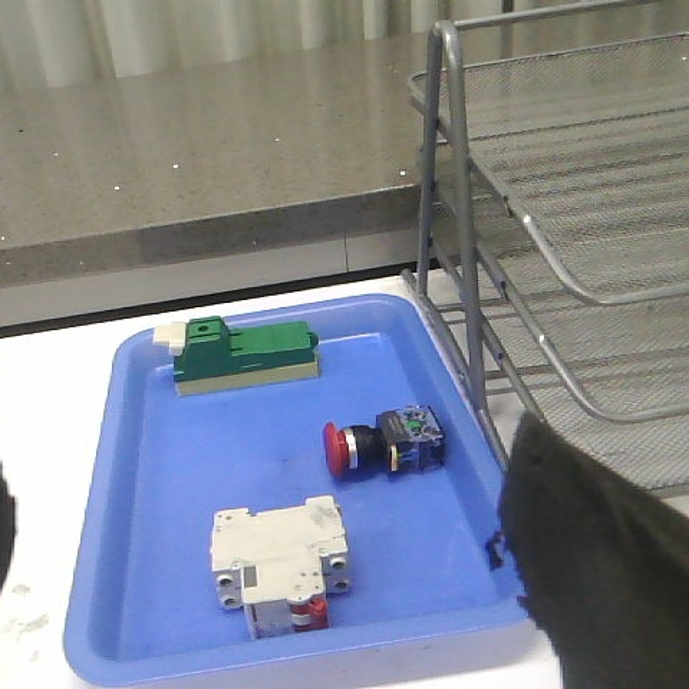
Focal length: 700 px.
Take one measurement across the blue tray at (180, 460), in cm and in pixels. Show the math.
Physical span ≈ 25.8 cm
Edge pixels: (85, 522), (491, 454)
Span in pixels = √((491 - 85)² + (522 - 454)²) = 412 px
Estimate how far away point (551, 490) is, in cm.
8.9
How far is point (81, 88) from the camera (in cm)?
116.5
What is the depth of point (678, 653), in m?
0.067
